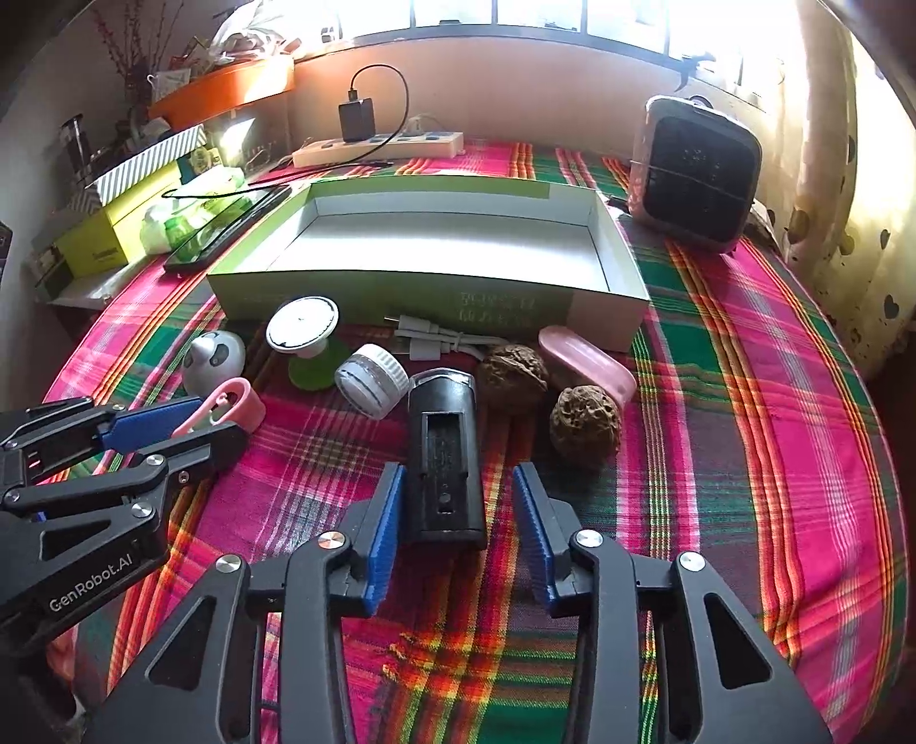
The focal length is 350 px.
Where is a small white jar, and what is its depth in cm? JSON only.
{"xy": [372, 378], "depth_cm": 13.3}
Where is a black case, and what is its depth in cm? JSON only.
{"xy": [444, 458], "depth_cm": 11.1}
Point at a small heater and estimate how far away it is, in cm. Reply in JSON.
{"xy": [696, 172], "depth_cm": 19.8}
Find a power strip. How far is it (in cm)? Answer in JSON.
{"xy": [418, 148], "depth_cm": 38.5}
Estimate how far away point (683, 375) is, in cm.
15.7
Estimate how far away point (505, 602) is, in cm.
9.9
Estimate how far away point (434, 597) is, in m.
0.101
